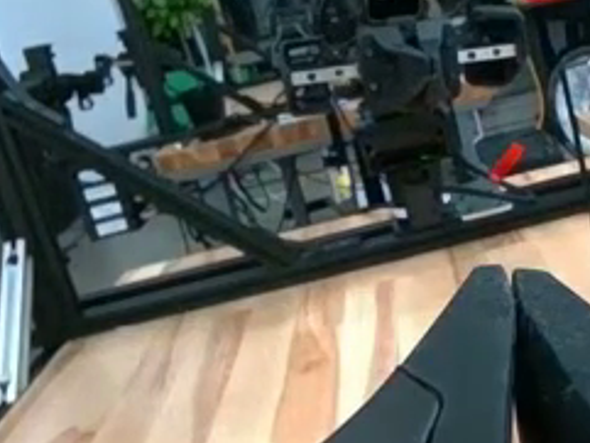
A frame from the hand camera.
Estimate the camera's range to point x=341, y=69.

About 0.599 m.

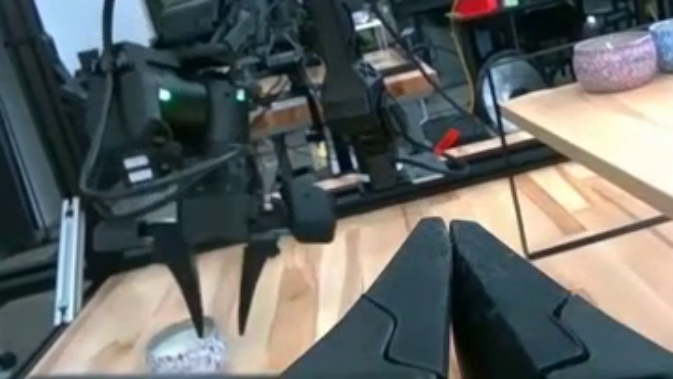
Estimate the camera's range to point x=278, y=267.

About 0.689 m.

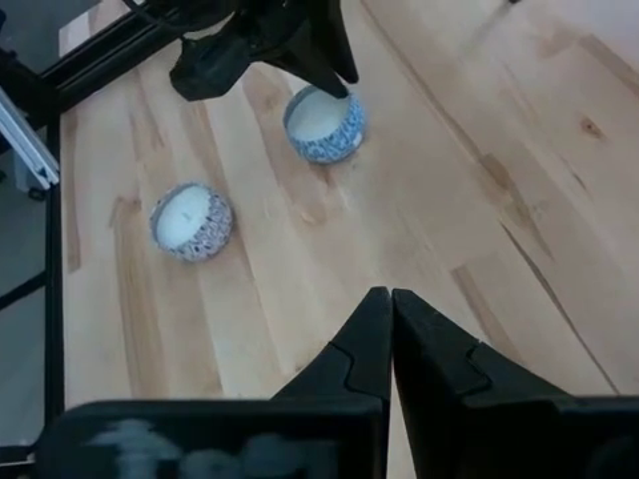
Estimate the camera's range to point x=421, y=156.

About 0.323 m.

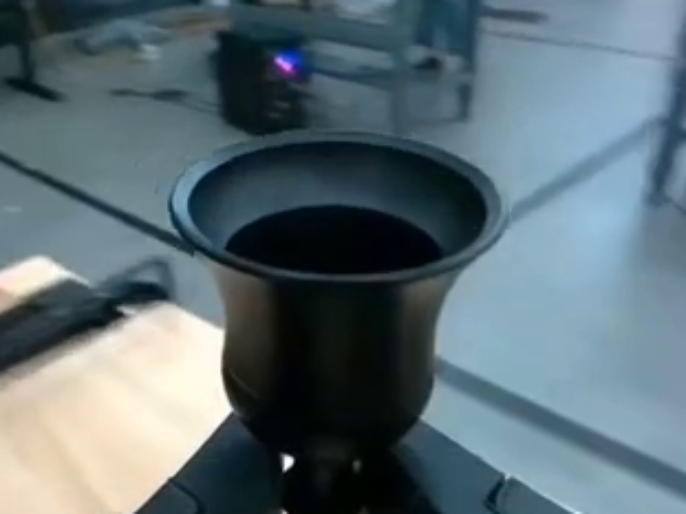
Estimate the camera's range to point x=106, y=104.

About 4.048 m.

